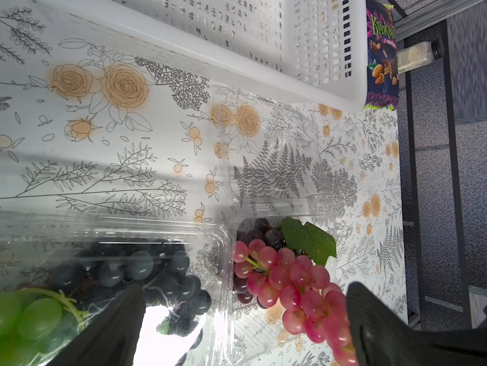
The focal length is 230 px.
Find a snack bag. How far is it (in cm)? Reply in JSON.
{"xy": [383, 65], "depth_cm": 46.1}
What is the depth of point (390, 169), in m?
0.55
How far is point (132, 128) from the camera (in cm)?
22.1
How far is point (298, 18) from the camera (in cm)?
34.8
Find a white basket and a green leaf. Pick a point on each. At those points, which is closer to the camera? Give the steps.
White basket: at (281, 12), depth ≈ 35.1 cm
Green leaf: at (305, 237), depth ≈ 27.2 cm
Compare the depths: 27.2 < 35.1
Answer: green leaf
